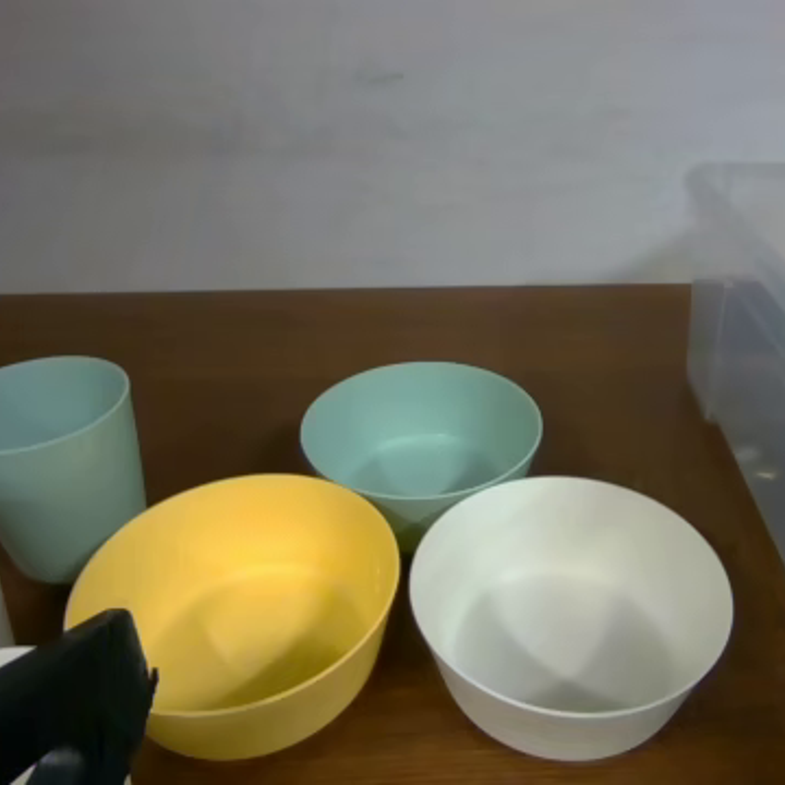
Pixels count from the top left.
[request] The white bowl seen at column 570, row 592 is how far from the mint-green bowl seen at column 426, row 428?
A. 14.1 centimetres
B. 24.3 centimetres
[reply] A.
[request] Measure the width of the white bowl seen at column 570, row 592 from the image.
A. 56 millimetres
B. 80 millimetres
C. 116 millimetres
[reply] C.
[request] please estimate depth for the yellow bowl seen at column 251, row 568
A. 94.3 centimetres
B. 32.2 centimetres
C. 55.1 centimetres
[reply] B.
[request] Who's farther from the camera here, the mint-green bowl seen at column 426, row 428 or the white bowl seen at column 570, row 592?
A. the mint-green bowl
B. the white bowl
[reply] A.
